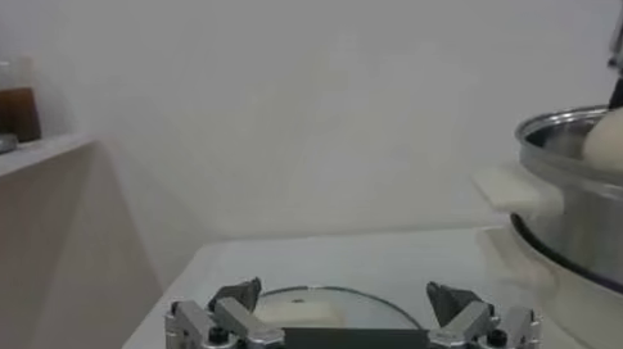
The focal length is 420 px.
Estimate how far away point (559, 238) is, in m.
0.28
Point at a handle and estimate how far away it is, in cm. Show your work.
Location: (514, 190)
Endpoints: (478, 189), (558, 189)
Size in the image = 558 - 478 = 80 px
Actual size ≈ 5.3 cm
Distance = focal length × actual size / size in the image = 420 × 5.3 / 80 = 27.8 cm
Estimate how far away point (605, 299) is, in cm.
25.8
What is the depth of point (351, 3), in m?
0.61
